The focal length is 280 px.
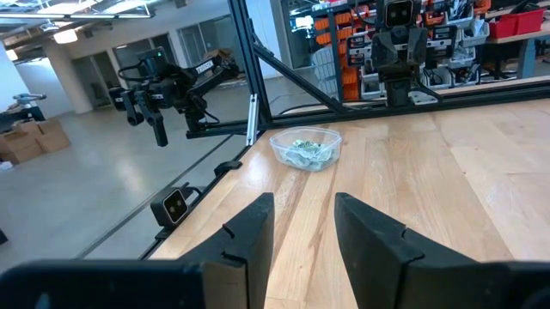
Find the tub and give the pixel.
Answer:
(277, 141)

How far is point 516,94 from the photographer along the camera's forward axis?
59.7 cm

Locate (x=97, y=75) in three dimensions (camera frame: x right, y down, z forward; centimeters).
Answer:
(-319.9, -146.0, 492.9)

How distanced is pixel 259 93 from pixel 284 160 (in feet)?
0.95

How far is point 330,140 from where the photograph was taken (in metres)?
0.62

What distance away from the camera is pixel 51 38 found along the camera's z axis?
4.63 metres

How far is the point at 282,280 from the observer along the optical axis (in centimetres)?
29.7

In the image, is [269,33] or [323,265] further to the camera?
[269,33]

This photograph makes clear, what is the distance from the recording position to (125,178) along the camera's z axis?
2.93 metres

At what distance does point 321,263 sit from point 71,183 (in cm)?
366.9

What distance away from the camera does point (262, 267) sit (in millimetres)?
77

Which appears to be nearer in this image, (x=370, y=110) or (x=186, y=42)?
(x=370, y=110)

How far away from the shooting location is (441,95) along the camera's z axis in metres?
0.69

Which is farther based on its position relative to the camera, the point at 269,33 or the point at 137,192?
the point at 269,33

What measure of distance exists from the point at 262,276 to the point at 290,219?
31.8cm

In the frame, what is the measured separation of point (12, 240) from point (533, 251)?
310.4 centimetres

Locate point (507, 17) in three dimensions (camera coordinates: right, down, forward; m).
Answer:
(1.476, -0.891, 1.763)

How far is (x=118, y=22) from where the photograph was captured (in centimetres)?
473.1
